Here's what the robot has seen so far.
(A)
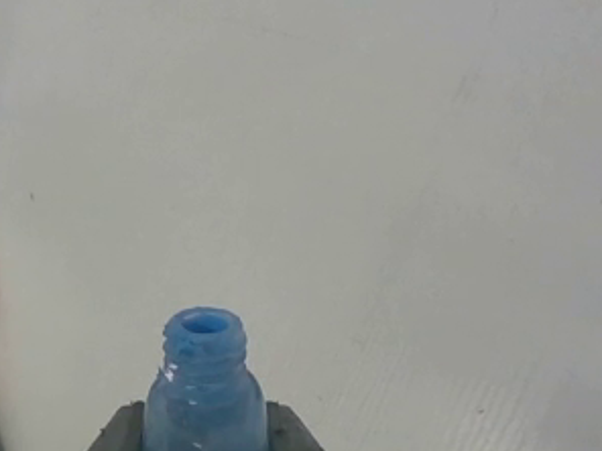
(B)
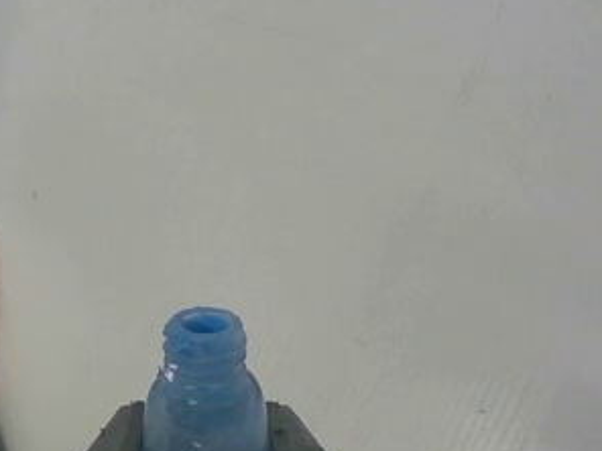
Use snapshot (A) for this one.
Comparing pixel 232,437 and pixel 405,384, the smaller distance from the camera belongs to pixel 232,437.
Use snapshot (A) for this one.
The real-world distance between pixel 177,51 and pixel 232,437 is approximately fifty-three centimetres.
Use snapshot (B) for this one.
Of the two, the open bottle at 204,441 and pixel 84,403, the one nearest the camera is the open bottle at 204,441.
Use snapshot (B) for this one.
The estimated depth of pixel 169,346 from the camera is eleven centimetres.
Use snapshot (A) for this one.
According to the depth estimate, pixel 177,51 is sixty-one centimetres from the camera.
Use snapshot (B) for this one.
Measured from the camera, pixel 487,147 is fifty centimetres away.
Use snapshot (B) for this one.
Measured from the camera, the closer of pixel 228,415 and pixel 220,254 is pixel 228,415.
